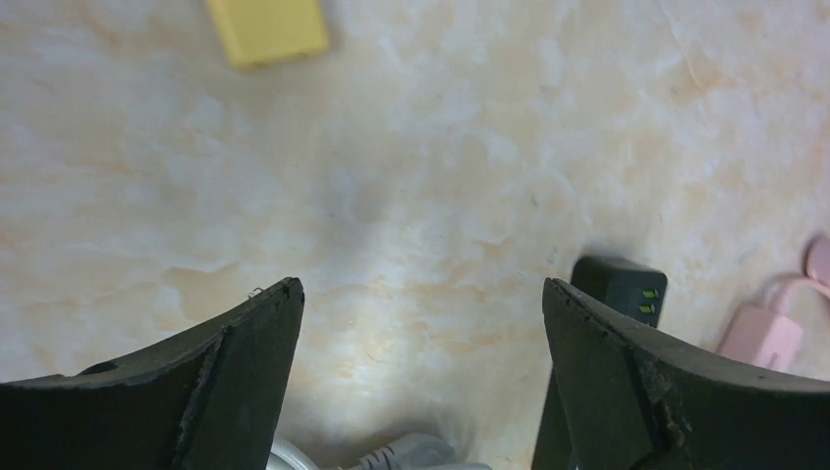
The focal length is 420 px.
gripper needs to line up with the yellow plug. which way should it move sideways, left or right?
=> Left.
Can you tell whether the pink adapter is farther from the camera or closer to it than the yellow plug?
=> Farther.
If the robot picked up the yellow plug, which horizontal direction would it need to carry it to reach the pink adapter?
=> Right.
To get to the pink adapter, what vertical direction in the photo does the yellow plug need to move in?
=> Down.
